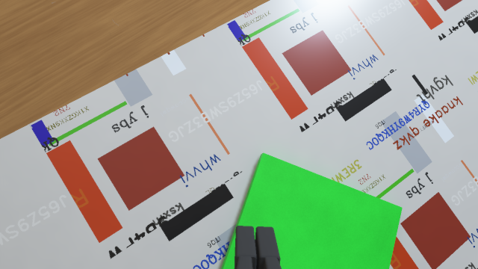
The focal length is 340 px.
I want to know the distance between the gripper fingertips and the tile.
0.095 m

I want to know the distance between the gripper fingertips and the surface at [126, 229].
0.104 m

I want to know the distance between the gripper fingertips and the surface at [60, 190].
0.138 m

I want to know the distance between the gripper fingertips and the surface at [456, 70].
0.249 m

